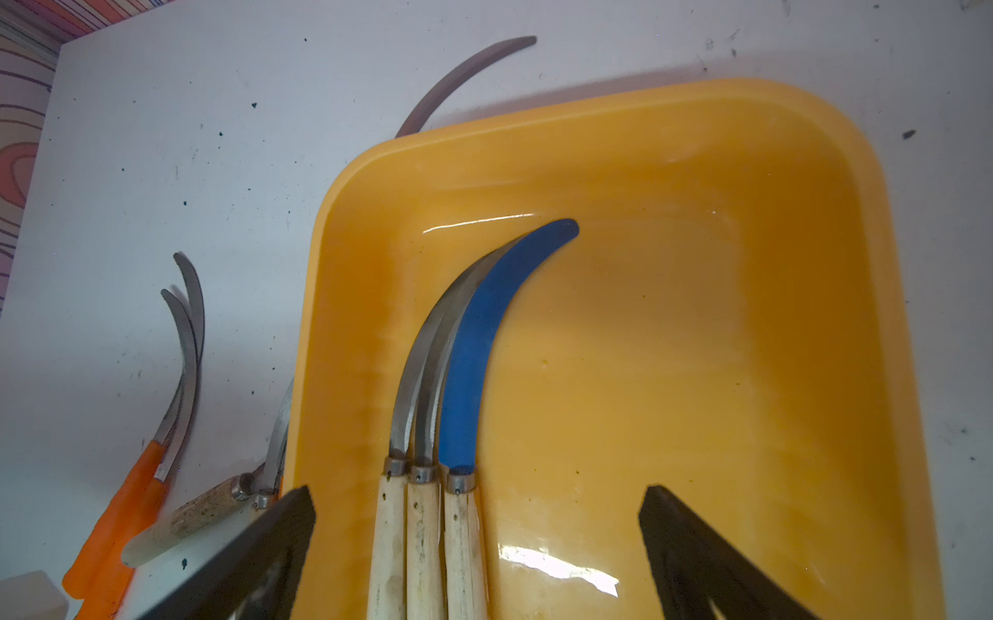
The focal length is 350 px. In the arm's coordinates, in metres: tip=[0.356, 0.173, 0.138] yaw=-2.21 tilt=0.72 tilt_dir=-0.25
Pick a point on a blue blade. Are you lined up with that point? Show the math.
Blue blade: pixel (478, 349)
Spot straight below the gripper: (545, 440)
Error right in the image ≈ -0.037 m
Error up in the image ≈ 0.050 m
Image right, in the arm's axes = (cos(yaw), sin(yaw)) = (cos(-2.21), sin(-2.21)) = (-0.597, -0.803)
Image up, in the arm's axes = (-sin(yaw), cos(yaw)) = (0.803, -0.597)
Move = error right * image right + error up * image up = -0.037 * (-0.597, -0.803) + 0.050 * (0.803, -0.597) = (0.062, 0.000) m
New position = tip + move = (0.356, 0.173) + (0.062, 0.000) = (0.418, 0.173) m
Length of the move = sqrt(0.062^2 + 0.000^2) = 0.062 m
Lined up (within 0.02 m)? 0.062 >= 0.02, so no
